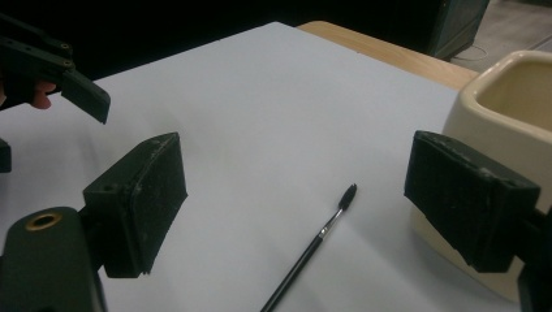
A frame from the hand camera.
Straight-line distance, the cup at (500,130) to the brush at (311,248): 5.0 inches.
Straight-line distance, the surface at (296,109) to the surface at (374,133): 3.6 inches.
Straight-line distance, the surface at (522,235) to the surface at (216,100): 12.7 inches.
Straight-line distance, the surface at (492,281) to the surface at (333,191): 4.4 inches.
The distance between the lens and the brush at (311,248) is 7.6 inches.
The camera is separated from the surface at (296,109) by 12.7 inches.
